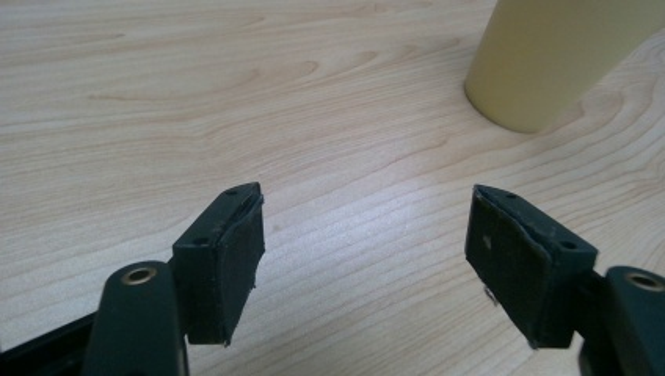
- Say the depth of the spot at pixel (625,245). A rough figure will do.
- Approximately 19cm.
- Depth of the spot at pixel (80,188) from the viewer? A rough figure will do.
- About 16cm from the camera.
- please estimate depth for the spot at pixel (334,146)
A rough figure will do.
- Estimated at 20cm.
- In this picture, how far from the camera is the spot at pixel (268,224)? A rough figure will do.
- Roughly 17cm from the viewpoint.
